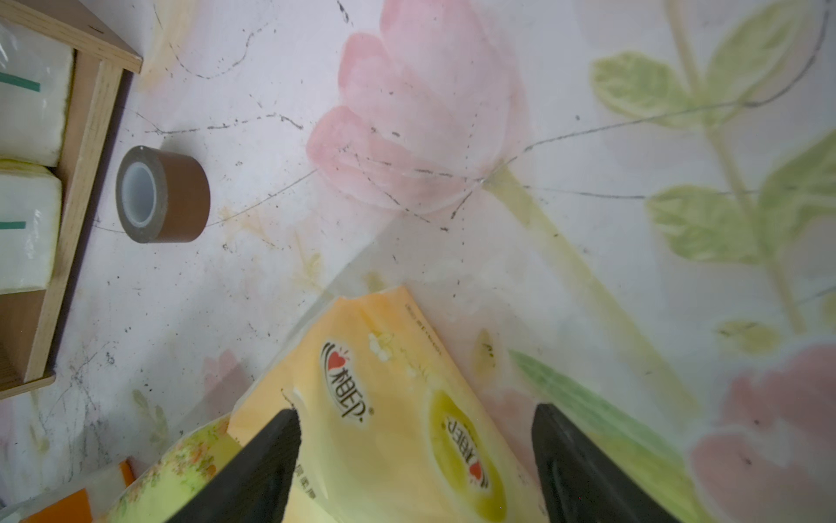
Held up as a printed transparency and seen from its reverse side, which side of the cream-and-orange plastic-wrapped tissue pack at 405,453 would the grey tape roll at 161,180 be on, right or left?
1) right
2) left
1
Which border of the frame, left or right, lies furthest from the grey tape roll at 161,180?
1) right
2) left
1
